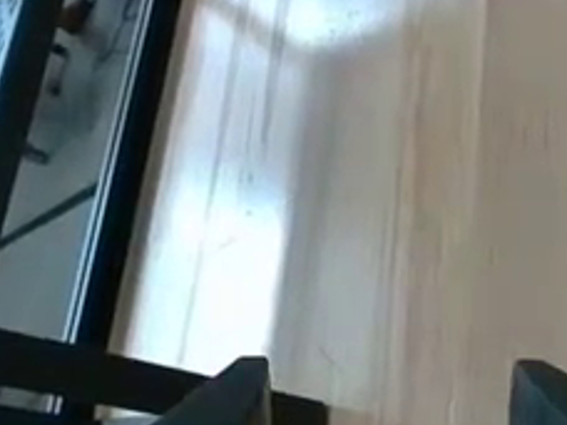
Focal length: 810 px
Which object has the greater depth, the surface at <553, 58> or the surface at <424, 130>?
the surface at <424, 130>
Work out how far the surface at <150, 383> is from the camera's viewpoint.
approx. 245 millimetres
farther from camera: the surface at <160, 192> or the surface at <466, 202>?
the surface at <160, 192>
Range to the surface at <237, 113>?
approx. 426 millimetres
